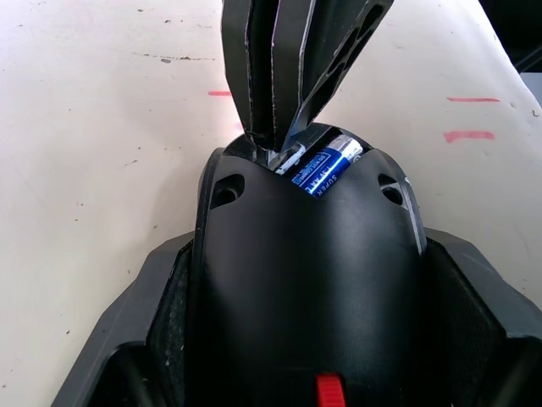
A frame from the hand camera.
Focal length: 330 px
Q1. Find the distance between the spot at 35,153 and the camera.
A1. Maybe 11.2 cm.

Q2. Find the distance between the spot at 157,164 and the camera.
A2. Maybe 11.2 cm.

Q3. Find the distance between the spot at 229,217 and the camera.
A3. Maybe 8.0 cm.

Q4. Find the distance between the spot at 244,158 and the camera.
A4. Maybe 9.0 cm.

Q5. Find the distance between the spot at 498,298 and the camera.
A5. Maybe 6.1 cm.

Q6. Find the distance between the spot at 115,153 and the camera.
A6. Maybe 11.3 cm.

